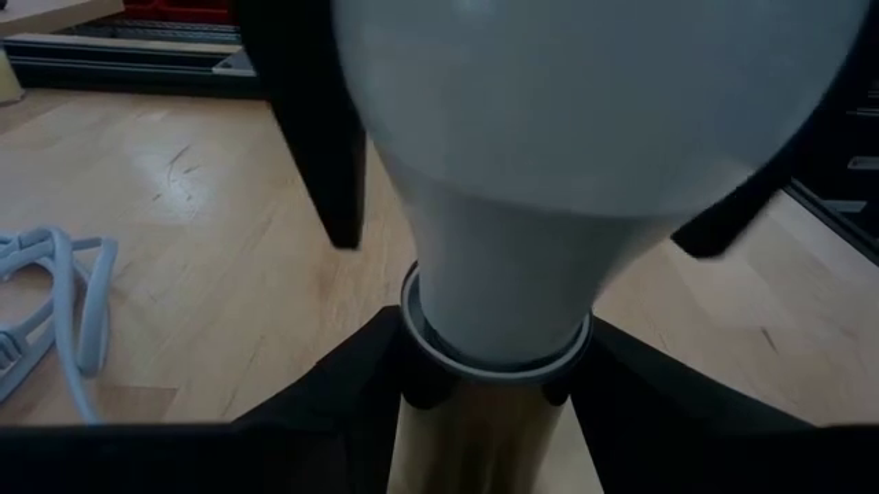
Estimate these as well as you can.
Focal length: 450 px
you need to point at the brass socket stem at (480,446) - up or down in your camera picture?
down

